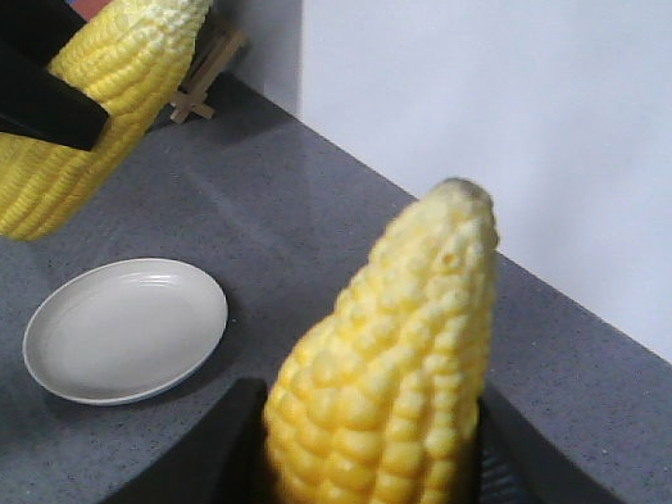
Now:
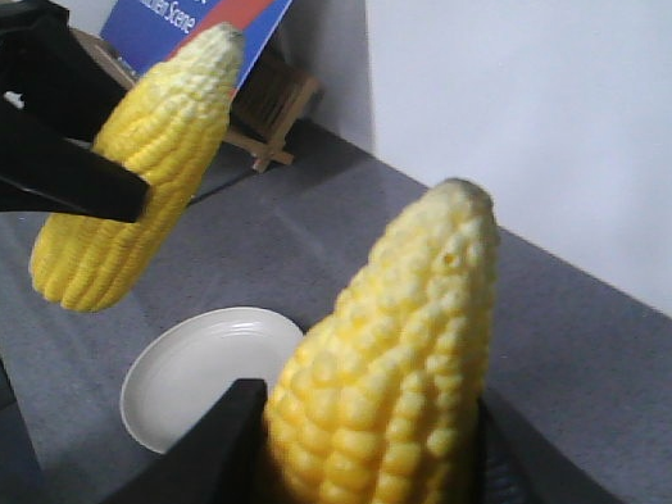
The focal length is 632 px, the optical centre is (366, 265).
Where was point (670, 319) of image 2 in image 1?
[560, 295]
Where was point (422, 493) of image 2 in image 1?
moved
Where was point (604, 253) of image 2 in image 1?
[508, 230]
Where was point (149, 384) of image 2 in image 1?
[53, 329]
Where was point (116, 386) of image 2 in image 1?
[15, 331]
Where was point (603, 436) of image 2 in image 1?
hidden
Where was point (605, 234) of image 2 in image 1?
[511, 213]
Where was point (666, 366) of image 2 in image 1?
[553, 335]
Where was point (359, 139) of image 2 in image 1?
[283, 100]
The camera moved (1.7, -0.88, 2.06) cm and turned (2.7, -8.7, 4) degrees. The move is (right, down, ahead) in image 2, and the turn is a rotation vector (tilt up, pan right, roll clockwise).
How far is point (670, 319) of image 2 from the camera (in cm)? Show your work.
Match in image 1: (560, 295)
Lens distortion: small
Corrected for the turn = (560, 295) rotated by (-2.7, 8.7, -4) degrees = (675, 310)
Parallax in y = 310 - 319 = -9 px, too small to triangulate
Depth by eye ~ 66.9 cm
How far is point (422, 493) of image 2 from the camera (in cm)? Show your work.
Match in image 1: it moved, so can't triangulate
Depth by eye ~ 9.5 cm
